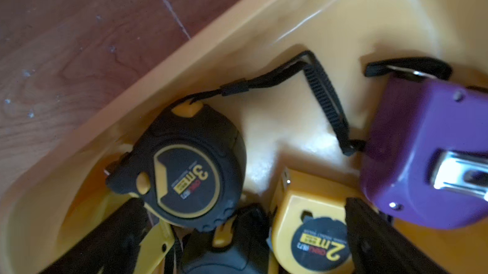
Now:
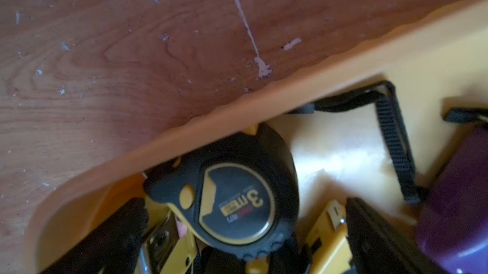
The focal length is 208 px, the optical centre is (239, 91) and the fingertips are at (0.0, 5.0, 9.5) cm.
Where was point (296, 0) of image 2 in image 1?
out of view
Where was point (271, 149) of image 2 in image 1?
[206, 126]
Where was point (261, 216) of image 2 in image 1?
[209, 187]
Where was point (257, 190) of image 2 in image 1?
[201, 165]
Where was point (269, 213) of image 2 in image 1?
[216, 183]
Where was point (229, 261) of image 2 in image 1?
[197, 237]
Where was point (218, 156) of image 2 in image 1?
[162, 141]
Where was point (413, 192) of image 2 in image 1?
[347, 144]
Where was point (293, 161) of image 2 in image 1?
[244, 137]
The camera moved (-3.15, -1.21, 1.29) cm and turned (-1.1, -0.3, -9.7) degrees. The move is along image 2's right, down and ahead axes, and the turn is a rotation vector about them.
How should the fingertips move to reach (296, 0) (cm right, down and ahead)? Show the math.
Same point in image 1: out of view, so can't triangulate
Depth ~ 10.6 cm
Right of the camera ~ 2.9 cm
Down from the camera ~ -4.3 cm
Offset = (right, down, depth) - fingertips = (2.9, -4.3, 10.6) - (0.0, 5.0, 9.5) = (2.9, -9.3, 1.1) cm
Between the fingers? no
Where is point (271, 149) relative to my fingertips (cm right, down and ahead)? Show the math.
Same point in image 1: (206, 126)
Lens distortion: small
Corrected for the turn = (206, 126) rotated by (1.1, 0.3, 9.7) degrees = (202, 116)
Disparity in x = 202 - 271 = -69 px
Pixels from centre = 202 - 239 = -37 px
Depth = (focal length * move right - pixels from centre * move ahead) / disparity = (208 * (-3.15) - (-37) * 1.29) / (-69) = (-655.2 - (-47.73)) / (-69) = -607.47 / (-69) = 8.8 cm
Right of the camera ~ 1.3 cm
Down from the camera ~ 2.3 cm
Offset = (right, down, depth) - fingertips = (1.3, 2.3, 8.8) - (0.0, 5.0, 9.5) = (1.3, -2.7, -0.7) cm
Between the fingers? no
